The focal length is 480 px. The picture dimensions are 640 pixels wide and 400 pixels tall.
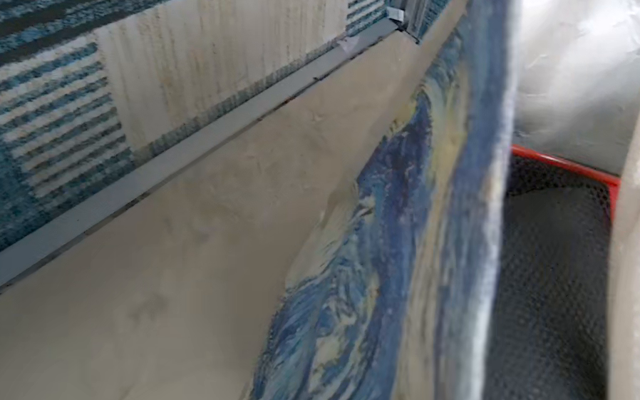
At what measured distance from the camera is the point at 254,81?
19.09 inches

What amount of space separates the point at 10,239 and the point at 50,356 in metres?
0.10

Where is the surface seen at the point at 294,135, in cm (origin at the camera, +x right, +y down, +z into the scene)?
(-1.9, -5.5, 44.7)

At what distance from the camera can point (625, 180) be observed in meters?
0.11

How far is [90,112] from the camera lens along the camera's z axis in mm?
383

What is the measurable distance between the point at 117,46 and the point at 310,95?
16.9cm

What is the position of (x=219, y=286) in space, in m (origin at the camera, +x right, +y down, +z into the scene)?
(-0.065, 0.056, 0.365)

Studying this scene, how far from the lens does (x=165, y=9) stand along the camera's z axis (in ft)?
1.22

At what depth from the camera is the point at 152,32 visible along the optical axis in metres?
0.38

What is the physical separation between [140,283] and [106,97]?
12.6 centimetres

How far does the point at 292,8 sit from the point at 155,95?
0.14m

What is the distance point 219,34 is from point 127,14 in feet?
0.26

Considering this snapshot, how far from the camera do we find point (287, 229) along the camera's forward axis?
1.293 ft

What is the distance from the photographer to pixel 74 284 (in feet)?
1.19

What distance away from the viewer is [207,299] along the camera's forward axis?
1.180 ft

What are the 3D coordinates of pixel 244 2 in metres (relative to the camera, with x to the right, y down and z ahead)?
(-0.058, -0.154, 0.419)

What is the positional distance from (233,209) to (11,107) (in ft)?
0.47

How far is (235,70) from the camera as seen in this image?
0.46 m
